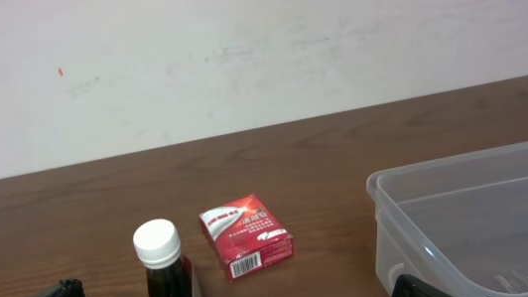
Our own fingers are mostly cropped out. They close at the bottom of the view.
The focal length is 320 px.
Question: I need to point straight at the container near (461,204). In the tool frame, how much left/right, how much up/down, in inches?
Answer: In the gripper's own frame, pointing the fingers straight at the container near (461,204) calls for a shift of 7.9 in right and 2.7 in down.

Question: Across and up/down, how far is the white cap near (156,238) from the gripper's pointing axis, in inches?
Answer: The gripper should go 2.0 in left and 2.4 in down.

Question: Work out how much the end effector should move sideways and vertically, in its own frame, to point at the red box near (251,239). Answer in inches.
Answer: The sideways and vertical offset from the gripper's axis to the red box near (251,239) is 0.8 in right and 4.7 in down.

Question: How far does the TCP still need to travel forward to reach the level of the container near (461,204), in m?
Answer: 0.171 m in the pointing direction.

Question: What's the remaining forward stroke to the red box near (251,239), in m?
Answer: Approximately 0.186 m.

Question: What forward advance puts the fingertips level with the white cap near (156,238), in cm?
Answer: That'd be 10.9 cm.

